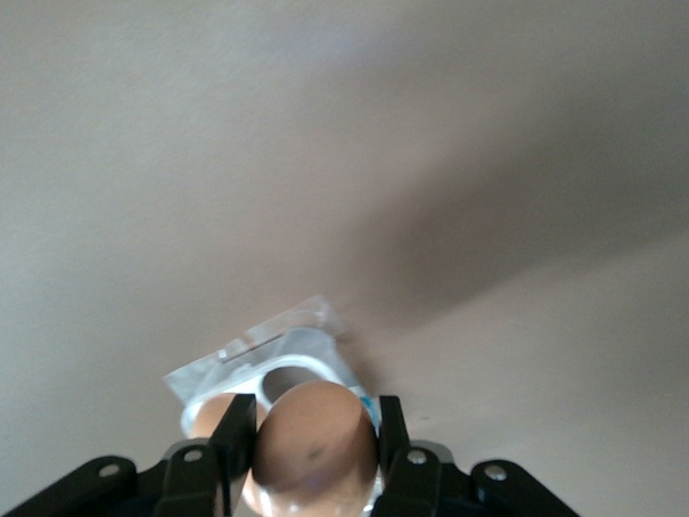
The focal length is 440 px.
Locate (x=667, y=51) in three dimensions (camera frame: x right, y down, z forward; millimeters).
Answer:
(145, -93, 195)

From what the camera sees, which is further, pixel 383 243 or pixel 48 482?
pixel 48 482

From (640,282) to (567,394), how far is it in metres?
0.08

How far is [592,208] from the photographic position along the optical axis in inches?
8.95

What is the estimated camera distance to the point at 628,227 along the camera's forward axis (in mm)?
230

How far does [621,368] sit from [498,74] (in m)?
0.19

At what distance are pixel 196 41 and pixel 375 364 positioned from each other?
20.5 cm

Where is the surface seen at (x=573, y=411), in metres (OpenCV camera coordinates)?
(0.149, 0.100, 0.283)

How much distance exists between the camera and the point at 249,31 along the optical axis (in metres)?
0.20

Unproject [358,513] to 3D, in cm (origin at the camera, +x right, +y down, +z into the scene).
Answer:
(0.4, 8.1, 14.0)

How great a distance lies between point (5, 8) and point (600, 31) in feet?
0.91

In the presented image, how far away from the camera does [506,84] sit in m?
0.21

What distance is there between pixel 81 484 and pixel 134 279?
0.595 feet

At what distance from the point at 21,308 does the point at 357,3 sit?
0.27 metres

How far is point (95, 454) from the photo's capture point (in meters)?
0.34

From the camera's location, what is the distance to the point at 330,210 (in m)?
0.24

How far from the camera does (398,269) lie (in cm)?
25.1

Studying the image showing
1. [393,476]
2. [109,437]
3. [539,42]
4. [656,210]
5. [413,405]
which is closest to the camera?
[393,476]

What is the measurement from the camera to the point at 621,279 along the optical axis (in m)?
0.24

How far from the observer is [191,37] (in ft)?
0.68

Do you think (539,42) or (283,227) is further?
(283,227)

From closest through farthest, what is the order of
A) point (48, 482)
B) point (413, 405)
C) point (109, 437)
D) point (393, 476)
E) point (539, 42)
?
point (393, 476) < point (539, 42) < point (413, 405) < point (109, 437) < point (48, 482)
